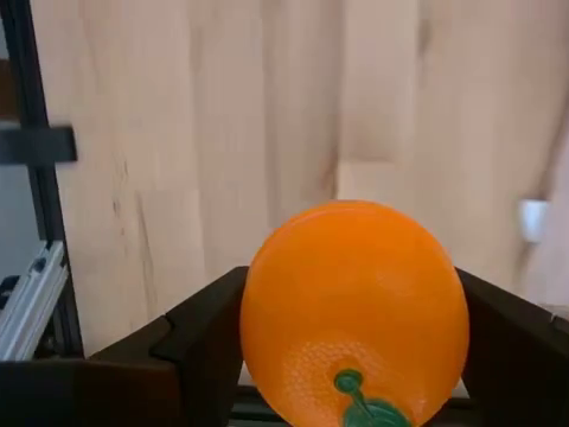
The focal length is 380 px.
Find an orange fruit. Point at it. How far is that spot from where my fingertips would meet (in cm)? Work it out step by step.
Where the fingertips would meet: at (355, 282), depth ≈ 10.9 cm
Orange fruit: at (355, 316), depth ≈ 7.3 cm
Forward = object depth − fingertip depth = 7.3 − 10.9 = -3.6 cm
Right of the fingertips ≈ -0.3 cm
Down from the fingertips ≈ 0.0 cm
Straight-line distance = √(forward² + right² + down²) = √((-3.6)² + (-0.3)² + 0.0²) = 3.6 cm
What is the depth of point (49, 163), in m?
0.254
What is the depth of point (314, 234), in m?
0.082
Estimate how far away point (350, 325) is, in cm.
7.3
